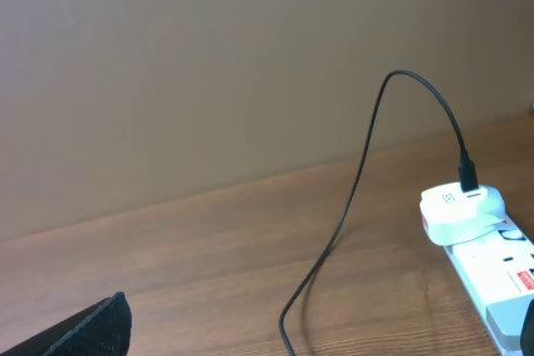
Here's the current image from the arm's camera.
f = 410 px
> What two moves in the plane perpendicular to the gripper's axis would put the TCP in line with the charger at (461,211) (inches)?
right: 4.4 in and down: 4.1 in
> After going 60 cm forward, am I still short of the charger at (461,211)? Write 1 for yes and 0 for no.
0
